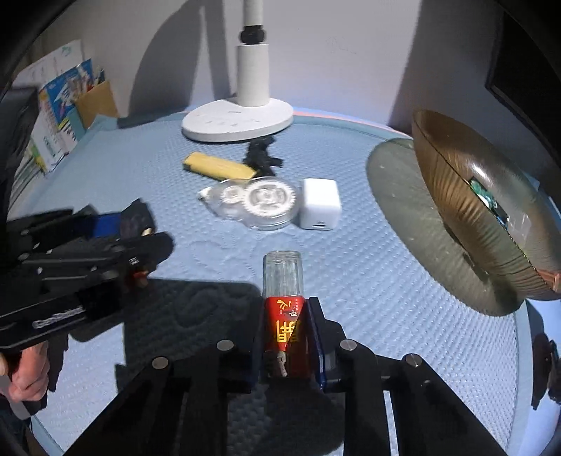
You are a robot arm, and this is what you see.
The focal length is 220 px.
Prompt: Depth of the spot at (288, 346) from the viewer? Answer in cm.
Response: Roughly 10.4 cm.

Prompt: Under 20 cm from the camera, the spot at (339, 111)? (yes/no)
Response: No.

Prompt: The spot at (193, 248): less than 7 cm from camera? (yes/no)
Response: No.

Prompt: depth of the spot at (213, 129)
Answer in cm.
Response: About 21.3 cm.

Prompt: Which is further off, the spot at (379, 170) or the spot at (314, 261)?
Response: The spot at (379, 170) is the farther one.

